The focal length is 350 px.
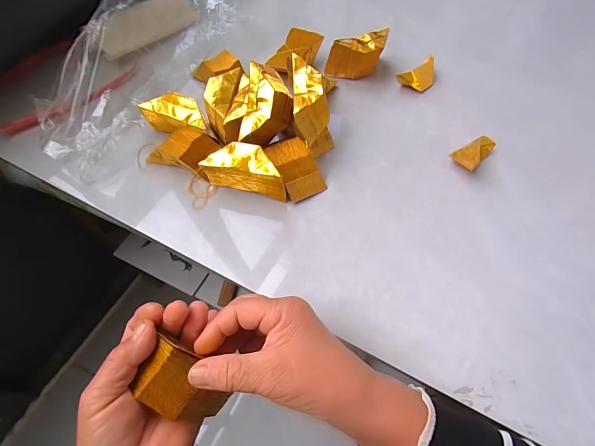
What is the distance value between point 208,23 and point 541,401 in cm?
64.3

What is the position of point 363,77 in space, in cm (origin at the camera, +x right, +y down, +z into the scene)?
(9.5, -20.8, 49.2)

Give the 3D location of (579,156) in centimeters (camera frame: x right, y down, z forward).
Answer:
(34.5, -8.1, 41.4)

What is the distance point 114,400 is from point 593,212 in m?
0.489

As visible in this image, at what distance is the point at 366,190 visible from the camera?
0.391 metres

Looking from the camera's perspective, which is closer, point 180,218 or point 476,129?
point 180,218

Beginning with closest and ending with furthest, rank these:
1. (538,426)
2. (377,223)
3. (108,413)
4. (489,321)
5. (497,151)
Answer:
(108,413) < (538,426) < (489,321) < (377,223) < (497,151)

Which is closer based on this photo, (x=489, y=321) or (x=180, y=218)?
(x=489, y=321)

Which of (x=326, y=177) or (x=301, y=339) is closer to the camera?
(x=301, y=339)

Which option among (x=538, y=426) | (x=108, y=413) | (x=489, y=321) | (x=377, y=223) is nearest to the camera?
(x=108, y=413)

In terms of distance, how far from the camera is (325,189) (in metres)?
0.392

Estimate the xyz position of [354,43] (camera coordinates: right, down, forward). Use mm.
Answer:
(74, -234, 449)

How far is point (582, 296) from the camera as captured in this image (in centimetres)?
32.9

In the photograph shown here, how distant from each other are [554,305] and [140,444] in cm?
37.1

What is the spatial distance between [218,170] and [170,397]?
0.219 m

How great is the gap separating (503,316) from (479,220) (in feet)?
0.345

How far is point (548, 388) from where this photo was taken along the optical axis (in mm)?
288

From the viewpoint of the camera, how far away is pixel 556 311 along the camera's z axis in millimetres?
323

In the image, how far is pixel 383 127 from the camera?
0.440m

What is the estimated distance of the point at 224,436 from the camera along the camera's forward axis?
2.348ft

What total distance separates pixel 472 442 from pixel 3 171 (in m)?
0.582

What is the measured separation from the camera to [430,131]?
17.14 inches

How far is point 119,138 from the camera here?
42.7 centimetres
